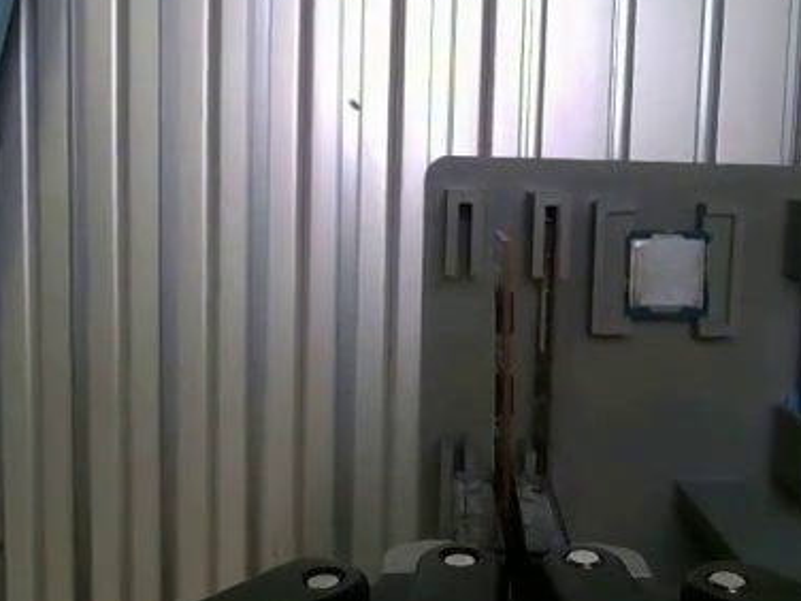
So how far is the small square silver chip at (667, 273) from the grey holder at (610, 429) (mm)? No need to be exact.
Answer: approx. 75 mm
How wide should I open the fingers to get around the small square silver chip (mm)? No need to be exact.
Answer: approx. 33 mm
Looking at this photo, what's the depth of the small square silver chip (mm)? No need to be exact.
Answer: approx. 358 mm
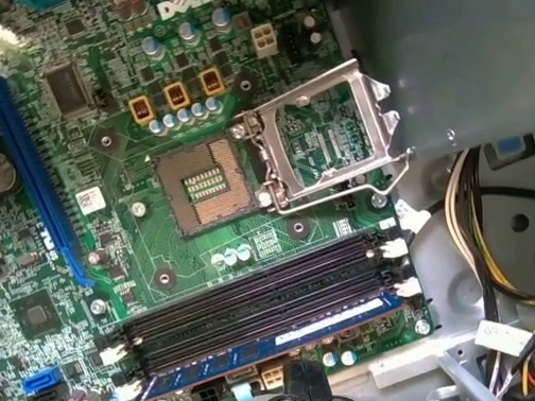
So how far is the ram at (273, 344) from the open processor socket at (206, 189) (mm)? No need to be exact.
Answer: approx. 84 mm
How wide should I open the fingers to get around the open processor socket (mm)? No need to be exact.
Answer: approx. 39 mm
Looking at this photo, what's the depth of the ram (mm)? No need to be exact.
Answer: approx. 201 mm
